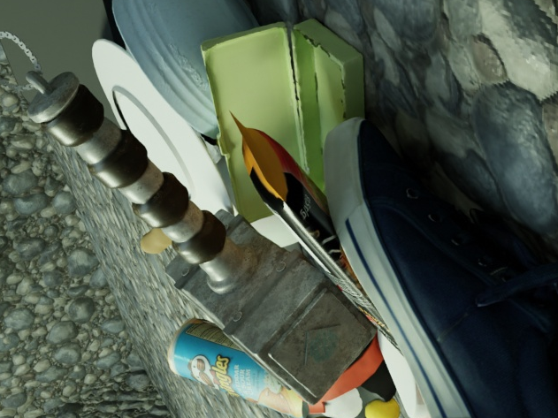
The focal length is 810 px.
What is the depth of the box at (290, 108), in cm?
63.7
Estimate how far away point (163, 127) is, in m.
0.732
